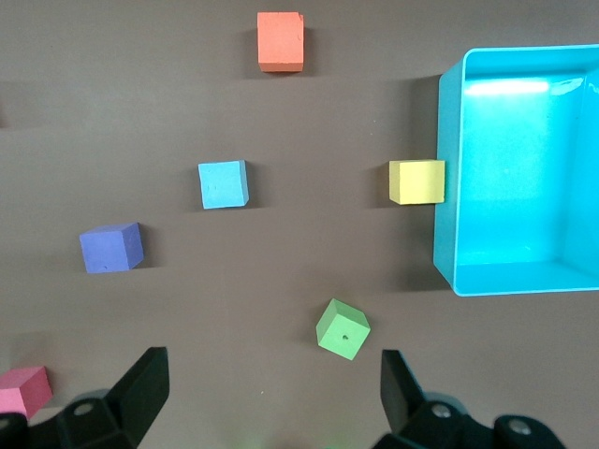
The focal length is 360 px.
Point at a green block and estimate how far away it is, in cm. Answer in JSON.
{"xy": [343, 329], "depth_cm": 55.1}
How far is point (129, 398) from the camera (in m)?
0.116
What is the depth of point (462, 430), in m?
0.098
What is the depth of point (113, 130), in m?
0.541
